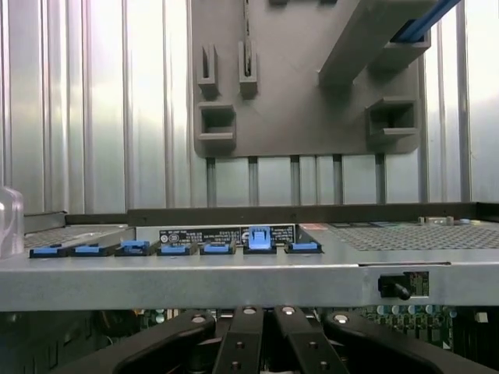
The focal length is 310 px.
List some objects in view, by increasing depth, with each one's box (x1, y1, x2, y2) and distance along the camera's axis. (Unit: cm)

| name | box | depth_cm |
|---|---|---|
| metal server chassis | [0, 203, 499, 311] | 12.0 |
| blue cable | [394, 0, 461, 43] | 23.2 |
| green circuit board | [331, 305, 453, 350] | 26.4 |
| gray plastic tool holder | [191, 0, 437, 157] | 28.8 |

